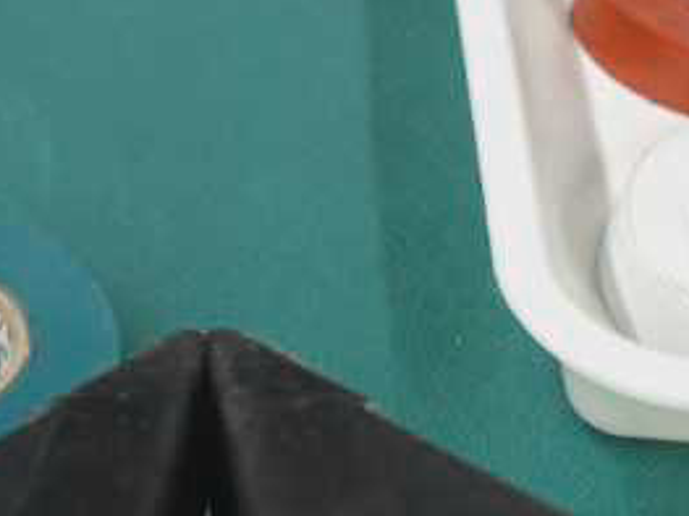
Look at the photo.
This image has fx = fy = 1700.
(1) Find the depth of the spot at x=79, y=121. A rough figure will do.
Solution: 39 centimeters
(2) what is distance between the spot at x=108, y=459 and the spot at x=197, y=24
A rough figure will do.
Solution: 31 centimeters
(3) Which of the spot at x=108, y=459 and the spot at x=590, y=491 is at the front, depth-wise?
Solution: the spot at x=108, y=459
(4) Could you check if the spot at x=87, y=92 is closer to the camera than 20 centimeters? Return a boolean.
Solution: false
